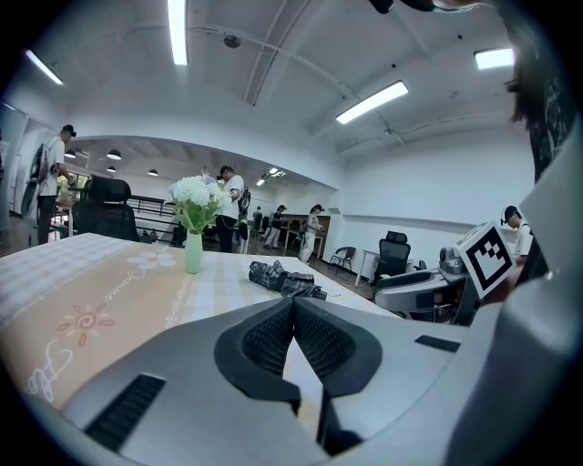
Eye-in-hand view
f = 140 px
Operator: Which is farther from the spot the photo was taken from, the point at [250, 122] or the point seen at [283, 279]? Use a full sentence.
Robot: Between the point at [250, 122] and the point seen at [283, 279], the more distant from the lens is the point at [250, 122].
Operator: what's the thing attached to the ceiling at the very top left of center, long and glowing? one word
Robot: light
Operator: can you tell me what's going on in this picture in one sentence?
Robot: a gripper is held over a table with a patterned cloth, a vase of flowers and a crumpled black item on it, in a big white room with several people in the background.
Operator: What's the range from the camera to the point at [264, 169]? Use a full sentence.
Robot: From where the picture was taken, the point at [264, 169] is about 5.55m away.
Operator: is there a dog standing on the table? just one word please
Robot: no
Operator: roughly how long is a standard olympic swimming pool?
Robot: about 50 meters
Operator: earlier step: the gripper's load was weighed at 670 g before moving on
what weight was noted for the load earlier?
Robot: 670 g
